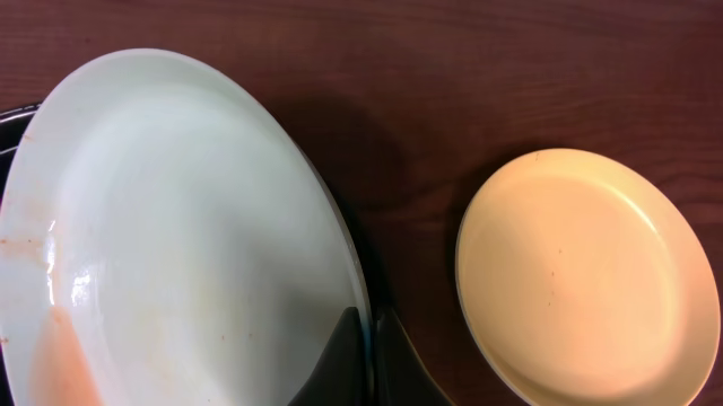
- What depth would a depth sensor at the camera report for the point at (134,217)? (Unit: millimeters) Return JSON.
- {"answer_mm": 135}
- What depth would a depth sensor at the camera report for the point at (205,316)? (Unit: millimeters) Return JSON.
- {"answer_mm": 127}
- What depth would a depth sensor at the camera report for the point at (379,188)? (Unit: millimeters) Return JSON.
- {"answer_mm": 275}
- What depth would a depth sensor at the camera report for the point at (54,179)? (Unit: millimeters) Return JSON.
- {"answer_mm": 137}
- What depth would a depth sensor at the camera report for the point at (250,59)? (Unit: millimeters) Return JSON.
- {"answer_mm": 301}
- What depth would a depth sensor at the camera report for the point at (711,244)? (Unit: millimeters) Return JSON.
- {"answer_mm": 294}
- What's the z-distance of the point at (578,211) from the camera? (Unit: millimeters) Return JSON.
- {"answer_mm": 277}
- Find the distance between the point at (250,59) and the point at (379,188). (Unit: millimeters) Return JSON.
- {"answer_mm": 152}
